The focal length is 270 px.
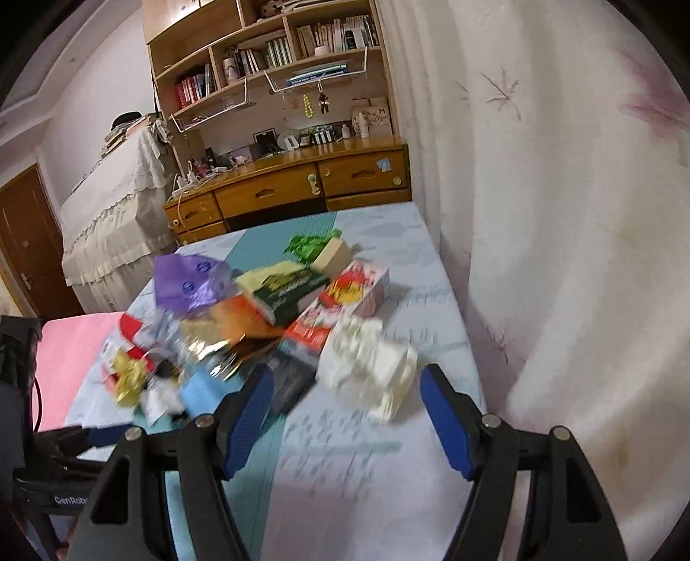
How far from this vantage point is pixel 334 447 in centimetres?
19.0

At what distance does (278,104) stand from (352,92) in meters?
0.410

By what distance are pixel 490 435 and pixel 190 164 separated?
1.580 meters

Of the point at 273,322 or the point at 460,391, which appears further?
the point at 273,322

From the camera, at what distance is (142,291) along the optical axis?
49.7 centimetres

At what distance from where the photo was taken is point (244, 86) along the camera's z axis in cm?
94.8

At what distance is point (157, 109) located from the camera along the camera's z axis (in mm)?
927

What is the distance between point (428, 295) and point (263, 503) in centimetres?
28.6

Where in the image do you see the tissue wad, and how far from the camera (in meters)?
(367,367), 0.185 meters

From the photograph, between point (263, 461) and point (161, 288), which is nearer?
point (263, 461)

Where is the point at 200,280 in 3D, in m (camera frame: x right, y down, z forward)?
(-0.235, -0.004, 0.387)

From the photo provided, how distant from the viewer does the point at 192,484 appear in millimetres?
43

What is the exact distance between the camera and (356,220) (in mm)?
522

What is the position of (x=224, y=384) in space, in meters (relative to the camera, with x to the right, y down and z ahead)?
(-0.134, 0.113, 0.255)

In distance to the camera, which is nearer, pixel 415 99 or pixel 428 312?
pixel 428 312

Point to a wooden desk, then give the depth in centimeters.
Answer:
(294, 186), 99.8 centimeters

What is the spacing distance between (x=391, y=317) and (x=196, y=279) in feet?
1.019

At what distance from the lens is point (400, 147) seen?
0.875m

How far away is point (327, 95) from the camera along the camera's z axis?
1146mm
